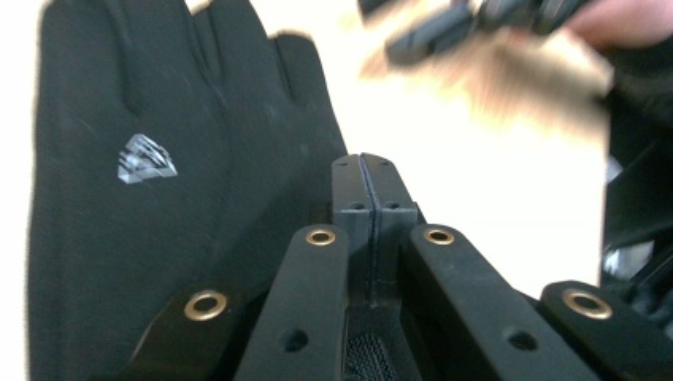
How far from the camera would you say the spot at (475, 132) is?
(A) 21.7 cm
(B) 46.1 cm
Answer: A
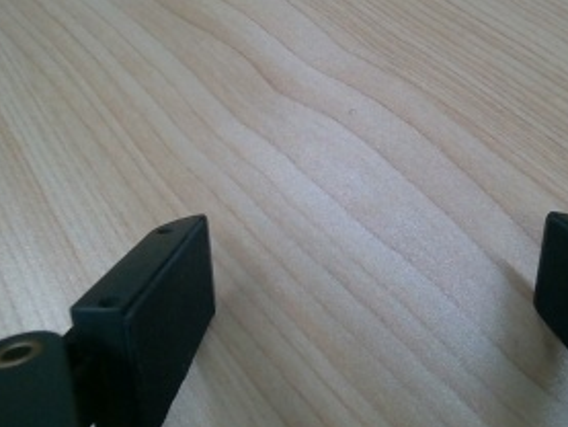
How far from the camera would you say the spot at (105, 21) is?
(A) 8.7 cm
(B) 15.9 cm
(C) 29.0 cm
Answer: B
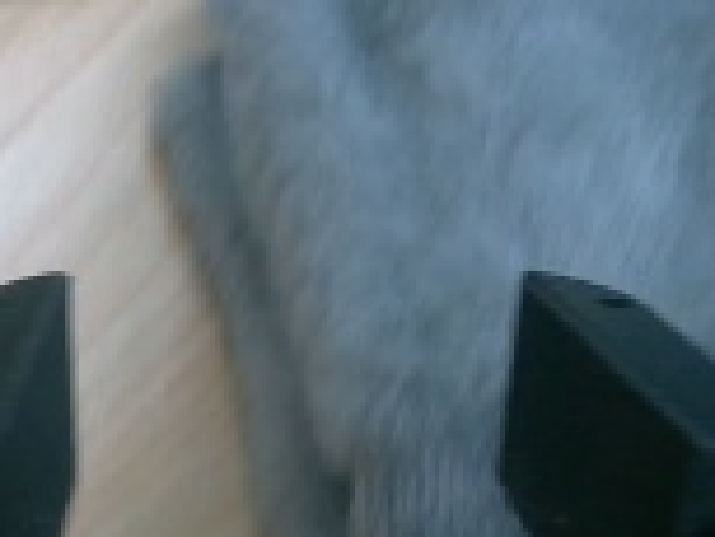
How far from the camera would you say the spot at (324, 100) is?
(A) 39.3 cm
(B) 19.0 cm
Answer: B
